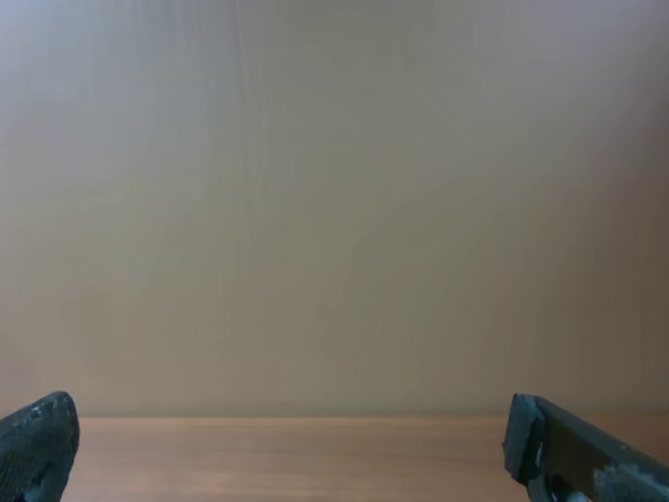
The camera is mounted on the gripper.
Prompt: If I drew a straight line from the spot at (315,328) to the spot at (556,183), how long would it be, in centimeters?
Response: 36.6 cm

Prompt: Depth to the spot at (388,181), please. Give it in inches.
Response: 23.8 in

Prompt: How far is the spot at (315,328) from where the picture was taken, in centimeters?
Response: 65.1 cm

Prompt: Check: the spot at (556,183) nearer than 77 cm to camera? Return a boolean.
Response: true

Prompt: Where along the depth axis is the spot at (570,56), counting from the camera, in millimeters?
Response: 550 mm

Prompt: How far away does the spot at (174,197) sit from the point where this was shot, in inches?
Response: 25.3 in

